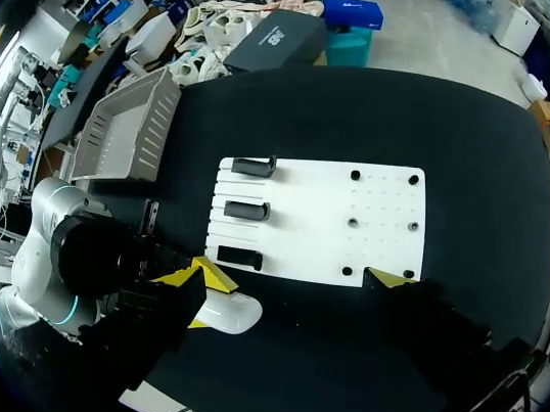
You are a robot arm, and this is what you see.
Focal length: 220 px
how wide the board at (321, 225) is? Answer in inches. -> I'd estimate 6.3 inches.
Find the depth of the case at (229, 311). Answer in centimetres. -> Somewhere near 12.4 centimetres.
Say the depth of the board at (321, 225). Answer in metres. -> It's 0.267 metres away.
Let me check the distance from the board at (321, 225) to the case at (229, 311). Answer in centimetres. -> Somewhere around 16.9 centimetres.
